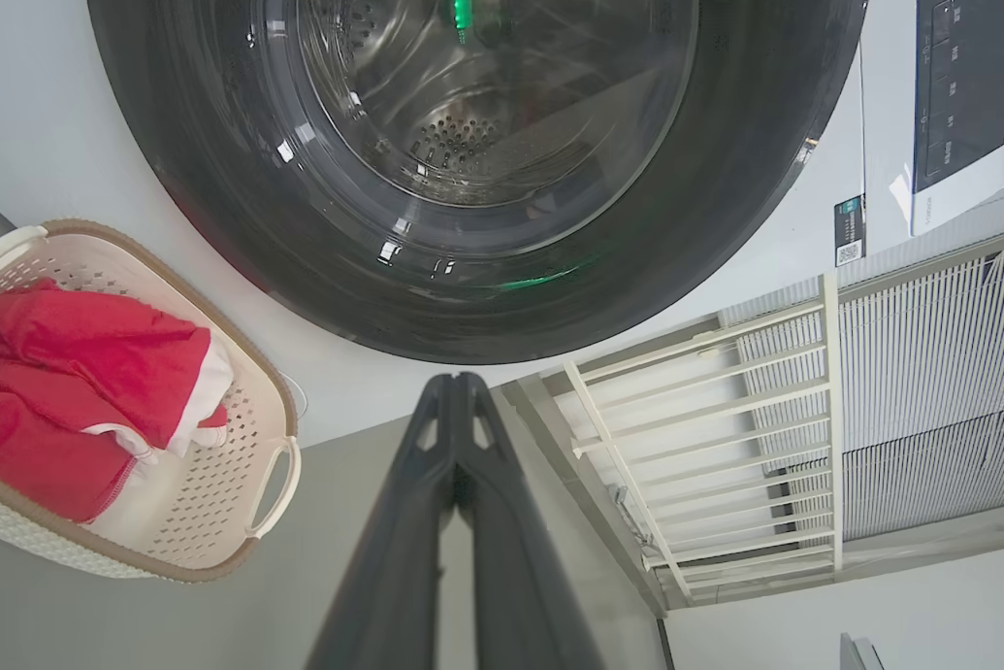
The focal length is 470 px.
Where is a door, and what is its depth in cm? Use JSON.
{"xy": [463, 290], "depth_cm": 43.3}
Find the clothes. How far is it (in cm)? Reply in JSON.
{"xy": [48, 378], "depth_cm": 37.3}
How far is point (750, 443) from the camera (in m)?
1.940
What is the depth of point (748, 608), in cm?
249.1
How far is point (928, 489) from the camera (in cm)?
212.5
